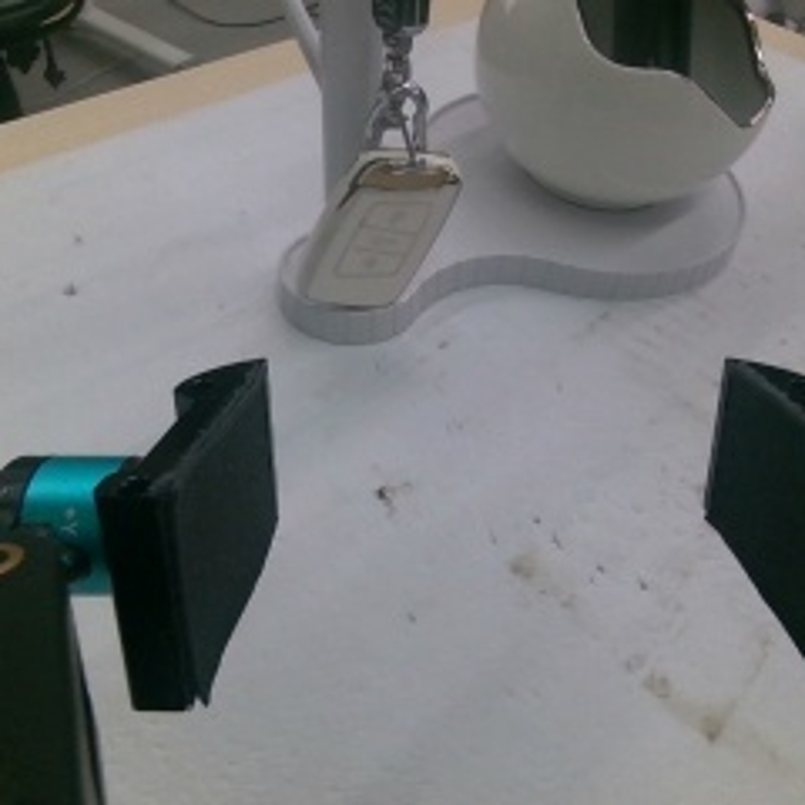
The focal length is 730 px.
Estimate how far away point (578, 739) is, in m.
0.200
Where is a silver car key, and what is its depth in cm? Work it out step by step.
Position in the image: (390, 199)
Edge pixels: (329, 200), (426, 253)
Apparent size = √((426 − 329)² + (253 − 200)²) = 111 px
True size ≈ 3.9 cm
Depth = focal length × true size / apparent size = 730 × 3.9 / 111 = 25.6 cm
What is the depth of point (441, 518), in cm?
24.1
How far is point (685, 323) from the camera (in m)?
0.323
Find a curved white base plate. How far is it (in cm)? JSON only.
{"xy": [521, 239], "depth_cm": 32.4}
